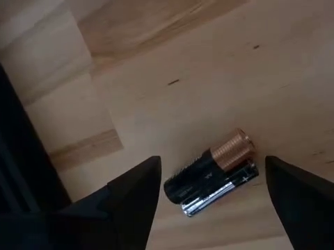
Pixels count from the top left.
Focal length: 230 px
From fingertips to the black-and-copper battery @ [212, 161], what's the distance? 0.7 cm
